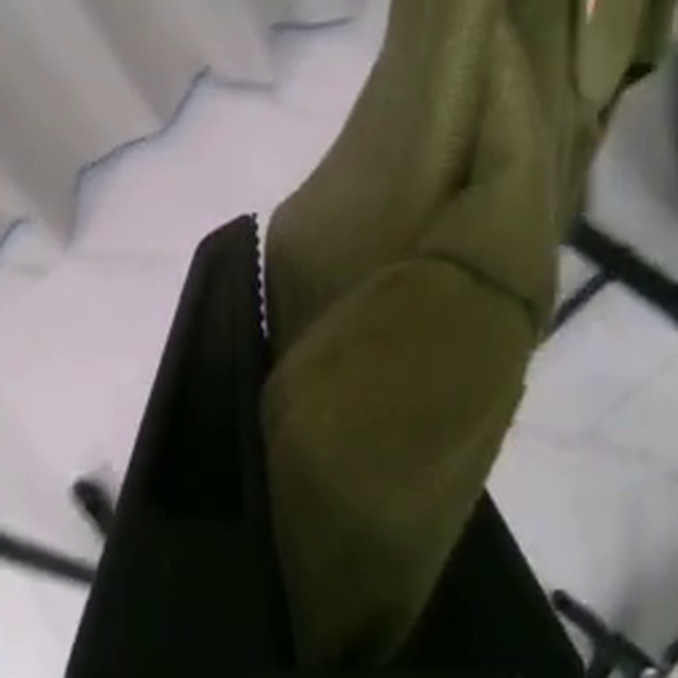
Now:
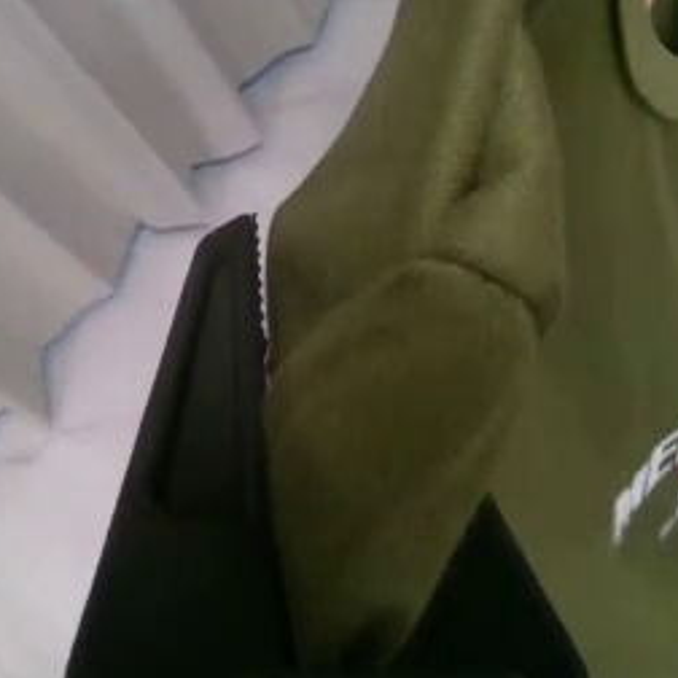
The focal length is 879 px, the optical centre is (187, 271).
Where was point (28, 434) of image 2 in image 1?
[43, 250]
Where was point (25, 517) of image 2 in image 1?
[24, 326]
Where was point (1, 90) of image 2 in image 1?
out of view
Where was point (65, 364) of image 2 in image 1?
[97, 190]
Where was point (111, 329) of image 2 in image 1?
[151, 168]
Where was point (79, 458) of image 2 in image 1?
[89, 284]
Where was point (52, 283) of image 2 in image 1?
[104, 106]
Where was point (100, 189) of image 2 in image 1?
[176, 23]
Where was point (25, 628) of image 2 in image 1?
[1, 427]
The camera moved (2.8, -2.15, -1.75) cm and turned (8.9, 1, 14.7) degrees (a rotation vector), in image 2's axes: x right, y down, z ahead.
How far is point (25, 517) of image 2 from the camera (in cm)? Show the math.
Match in image 1: (24, 326)
Lens distortion: small
With the camera's turn undone = (24, 326) rotated by (-8.9, -1, -14.7) degrees = (41, 508)
Parallax in x = 41 - 25 = 16 px
Pixels from centre = 41 - 187 = -146 px
Depth = (focal length * move right - pixels from centre * move ahead) / parallax = (879 * 2.8 - (-146) * (-1.75)) / 16 = (2461.2 - 255.5) / 16 = 2205.7 / 16 = 137.9 cm
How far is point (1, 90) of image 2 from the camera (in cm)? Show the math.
Match in image 1: out of view, so can't triangulate
Depth: about 123.1 cm
